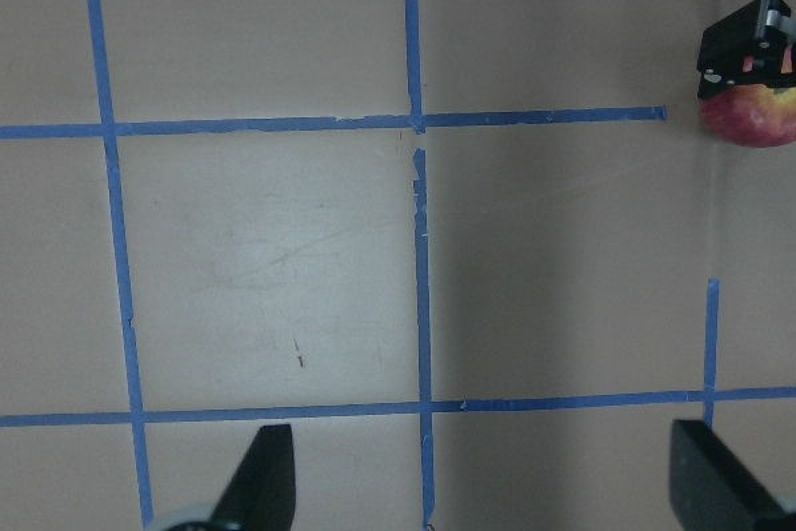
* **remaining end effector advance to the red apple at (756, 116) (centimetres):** 27.7
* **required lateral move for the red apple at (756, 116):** right
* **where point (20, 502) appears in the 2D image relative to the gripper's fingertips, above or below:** below
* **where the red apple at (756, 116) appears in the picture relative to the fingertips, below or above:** above
